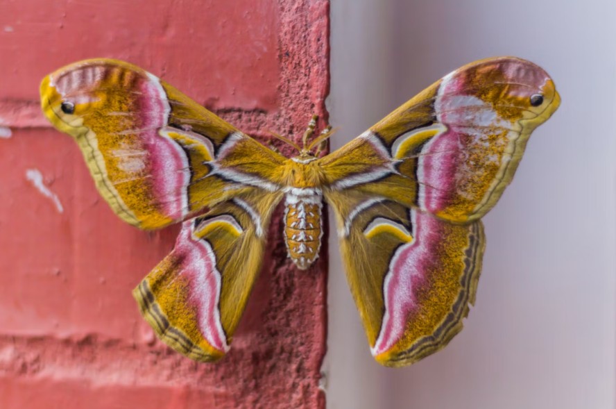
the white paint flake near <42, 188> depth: 18.7 cm.
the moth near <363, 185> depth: 17.6 cm.
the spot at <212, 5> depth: 18.0 cm.
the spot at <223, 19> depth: 18.0 cm.
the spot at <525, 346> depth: 23.0 cm.
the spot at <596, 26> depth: 22.1 cm.
